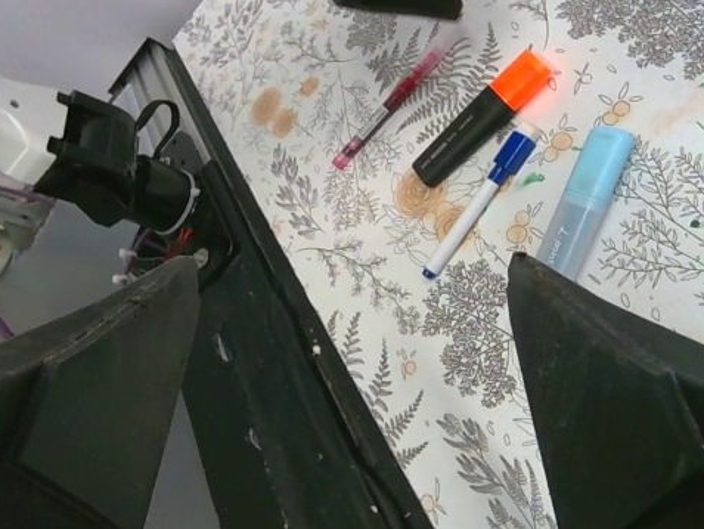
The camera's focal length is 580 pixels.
**Question:** Looking at this photo, what's the depth of the light-blue marker at <605, 151>? Tell me briefly.
**Answer:** 0.301 metres from the camera.

**Question:** How far left or right of the fingertips is the bright orange cap at <527, 76>? Tell me briefly.
**Answer:** From here, 0.104 metres to the right.

**Question:** Give me the range from the camera to the bright orange cap at <527, 76>. Tell me briefly.
**Answer:** Around 0.355 metres.

